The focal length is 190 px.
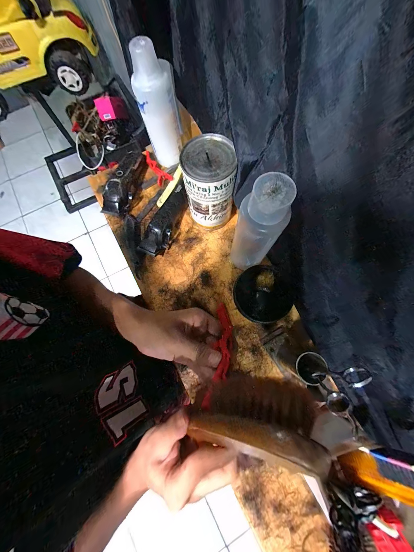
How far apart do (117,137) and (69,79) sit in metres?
0.48

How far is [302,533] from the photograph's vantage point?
27.3 centimetres

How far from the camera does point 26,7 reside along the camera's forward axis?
2.656 feet

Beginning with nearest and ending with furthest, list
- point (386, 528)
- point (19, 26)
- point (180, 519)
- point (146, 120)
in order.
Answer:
point (386, 528), point (146, 120), point (19, 26), point (180, 519)

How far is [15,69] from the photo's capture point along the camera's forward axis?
2.831 ft

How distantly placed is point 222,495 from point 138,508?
607 millimetres

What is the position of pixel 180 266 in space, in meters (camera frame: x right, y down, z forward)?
(-0.053, -0.020, 0.387)

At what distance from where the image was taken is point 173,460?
19.1 cm

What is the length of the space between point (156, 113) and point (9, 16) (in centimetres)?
127.9

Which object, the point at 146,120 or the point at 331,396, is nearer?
the point at 331,396

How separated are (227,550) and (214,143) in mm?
1653

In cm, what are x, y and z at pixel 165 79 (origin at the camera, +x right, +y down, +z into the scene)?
(-6.8, -32.3, 31.5)

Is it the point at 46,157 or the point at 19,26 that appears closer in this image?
the point at 19,26

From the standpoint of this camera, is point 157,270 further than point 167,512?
No

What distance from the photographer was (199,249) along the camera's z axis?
0.40m

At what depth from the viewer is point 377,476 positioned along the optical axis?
22.0cm

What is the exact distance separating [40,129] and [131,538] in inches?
119.06

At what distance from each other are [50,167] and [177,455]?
7.227 feet

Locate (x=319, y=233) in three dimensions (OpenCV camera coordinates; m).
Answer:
(0.170, -0.064, 0.289)

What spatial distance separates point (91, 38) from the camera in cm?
92.2

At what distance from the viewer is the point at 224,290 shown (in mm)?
371

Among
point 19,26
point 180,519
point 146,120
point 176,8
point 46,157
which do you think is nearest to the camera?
point 176,8

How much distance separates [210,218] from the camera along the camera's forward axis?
1.191ft
